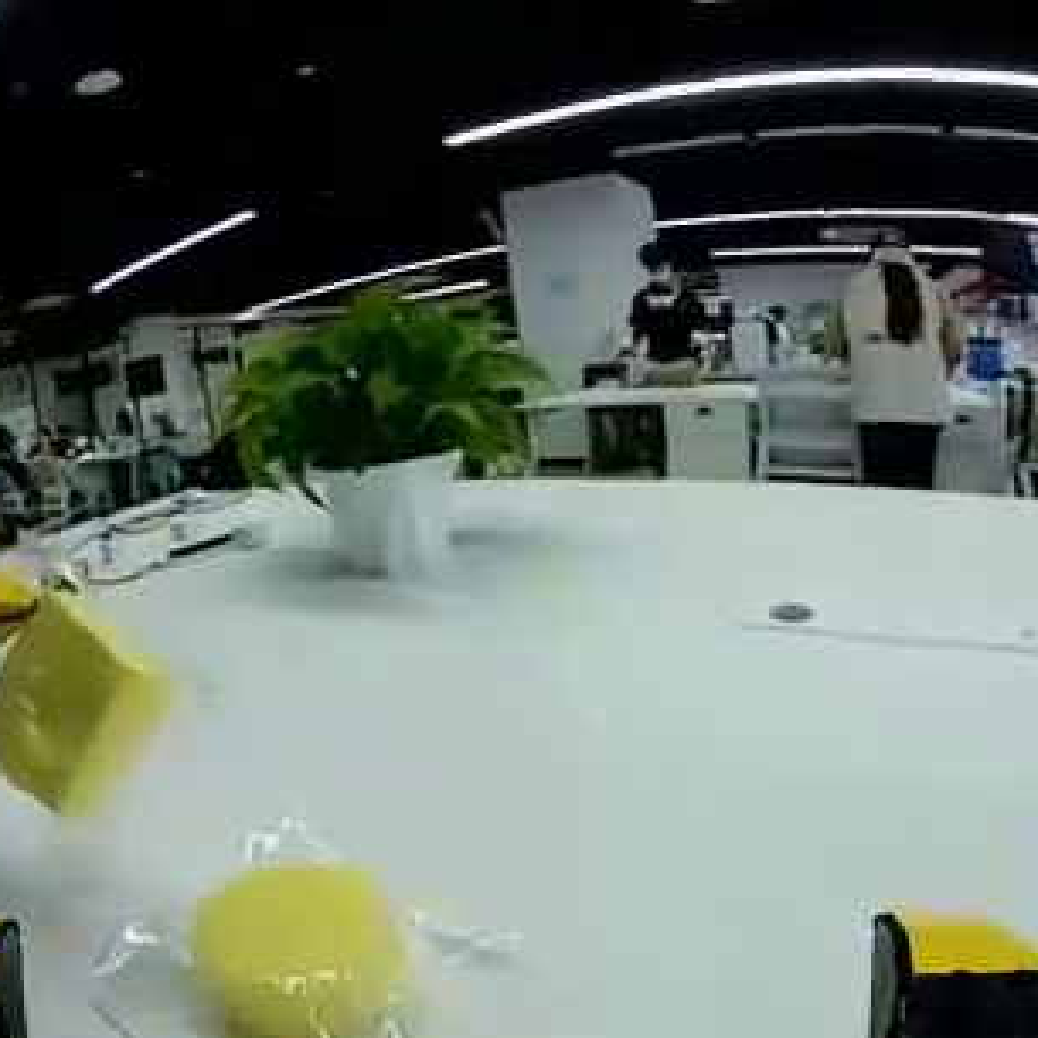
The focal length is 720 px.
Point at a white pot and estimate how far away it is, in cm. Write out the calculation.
Location: (396, 522)
Opposite edges: (334, 532), (452, 513)
Span in the image = √((452 − 334)² + (532 − 513)²) = 120 px
Actual span ≈ 13.7 cm
Distance = focal length × actual span / span in the image = 720 × 13.7 / 120 = 82.2 cm
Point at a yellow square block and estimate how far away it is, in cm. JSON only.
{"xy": [69, 702], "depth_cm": 27.7}
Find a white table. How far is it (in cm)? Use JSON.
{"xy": [988, 798], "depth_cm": 29.0}
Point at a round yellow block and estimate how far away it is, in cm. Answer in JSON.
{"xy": [301, 951], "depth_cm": 23.7}
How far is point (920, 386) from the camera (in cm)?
212.1
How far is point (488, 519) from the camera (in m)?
1.054
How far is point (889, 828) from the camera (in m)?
0.293
